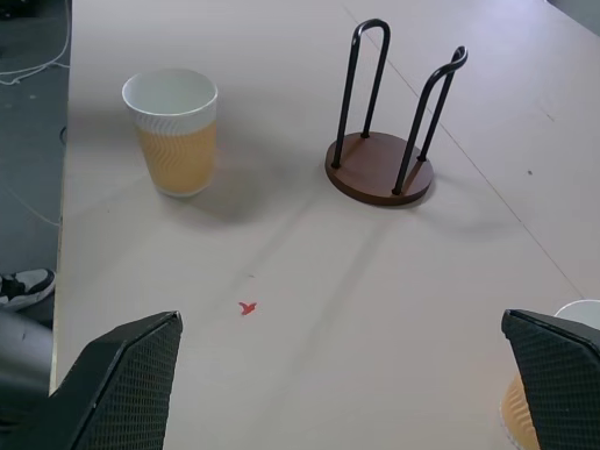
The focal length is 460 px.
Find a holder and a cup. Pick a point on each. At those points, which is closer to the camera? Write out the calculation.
Holder: at (363, 161), depth ≈ 44.3 cm
Cup: at (172, 102), depth ≈ 38.2 cm
Compare the depths: 38.2 < 44.3
Closer to the camera: cup
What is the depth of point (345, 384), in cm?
30.0
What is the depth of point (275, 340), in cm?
31.5
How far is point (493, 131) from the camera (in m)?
0.521
